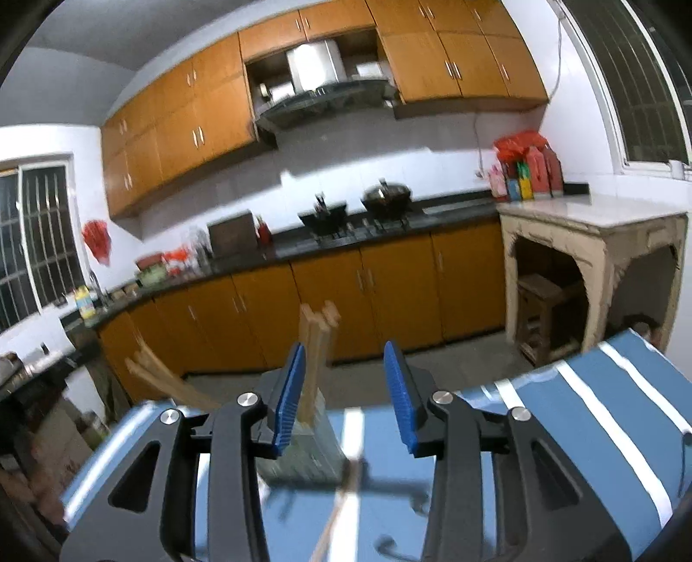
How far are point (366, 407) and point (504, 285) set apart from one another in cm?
103.2

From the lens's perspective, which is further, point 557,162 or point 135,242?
point 135,242

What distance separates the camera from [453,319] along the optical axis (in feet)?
4.82

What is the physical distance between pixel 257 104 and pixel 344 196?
3.049 ft

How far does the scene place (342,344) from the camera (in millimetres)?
1575

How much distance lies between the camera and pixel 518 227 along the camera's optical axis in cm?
104.2

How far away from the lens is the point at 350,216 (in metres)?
1.89

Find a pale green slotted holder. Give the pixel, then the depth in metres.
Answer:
(312,450), 0.249 metres

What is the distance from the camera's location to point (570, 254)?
66.6 centimetres

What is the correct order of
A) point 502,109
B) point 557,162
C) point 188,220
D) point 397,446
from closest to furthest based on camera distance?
point 397,446
point 557,162
point 502,109
point 188,220

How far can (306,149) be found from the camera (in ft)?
5.84

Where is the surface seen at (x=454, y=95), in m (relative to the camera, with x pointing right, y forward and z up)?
(0.665, 1.243, 1.134)

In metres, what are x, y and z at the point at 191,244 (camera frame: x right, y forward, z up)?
(-1.306, 1.980, 0.307)

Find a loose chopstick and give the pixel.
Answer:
[327,533]

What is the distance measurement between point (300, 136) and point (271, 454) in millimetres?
2049

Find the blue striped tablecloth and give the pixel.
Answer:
(606, 389)

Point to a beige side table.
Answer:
(597,233)

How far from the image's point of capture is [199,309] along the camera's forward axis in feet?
5.20

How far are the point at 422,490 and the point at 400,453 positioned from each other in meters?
0.07

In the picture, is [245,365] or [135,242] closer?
[245,365]

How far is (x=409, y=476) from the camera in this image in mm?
278
